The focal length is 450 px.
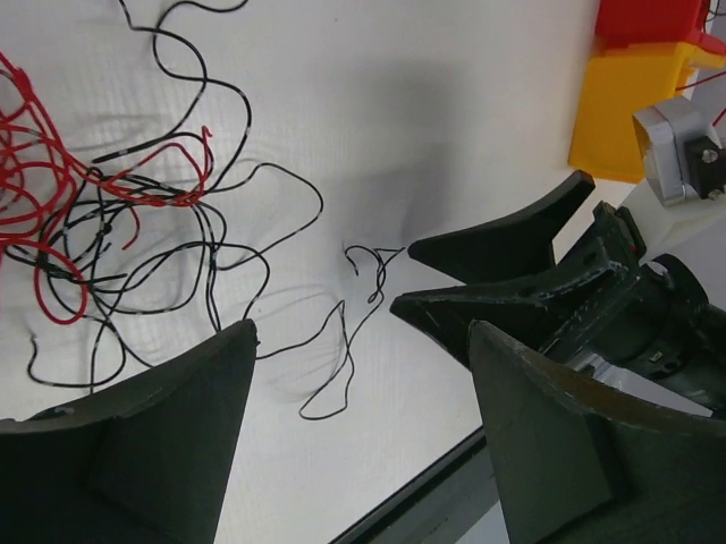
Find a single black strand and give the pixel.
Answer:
(348, 341)

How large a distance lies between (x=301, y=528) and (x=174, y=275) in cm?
23.7

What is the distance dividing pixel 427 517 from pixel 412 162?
0.382 meters

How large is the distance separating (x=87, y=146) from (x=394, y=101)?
16.9 centimetres

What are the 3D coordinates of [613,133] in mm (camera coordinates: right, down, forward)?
(229, -135, 409)

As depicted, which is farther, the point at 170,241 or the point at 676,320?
the point at 676,320

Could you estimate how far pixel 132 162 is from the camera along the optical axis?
0.603 feet

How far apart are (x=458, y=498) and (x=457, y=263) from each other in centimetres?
34.5

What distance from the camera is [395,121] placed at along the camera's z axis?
0.903 ft

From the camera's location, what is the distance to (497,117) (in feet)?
1.127

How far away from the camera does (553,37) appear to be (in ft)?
1.183

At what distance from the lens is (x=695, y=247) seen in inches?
29.13

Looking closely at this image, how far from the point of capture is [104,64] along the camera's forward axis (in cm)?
16.7

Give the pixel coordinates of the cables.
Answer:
[125,215]

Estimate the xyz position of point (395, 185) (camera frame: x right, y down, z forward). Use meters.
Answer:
(0.019, -0.062, 0.292)

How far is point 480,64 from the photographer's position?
0.311 metres

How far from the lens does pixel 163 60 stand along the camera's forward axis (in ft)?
0.591

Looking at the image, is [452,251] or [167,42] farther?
[452,251]

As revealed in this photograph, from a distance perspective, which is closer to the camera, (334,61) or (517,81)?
(334,61)
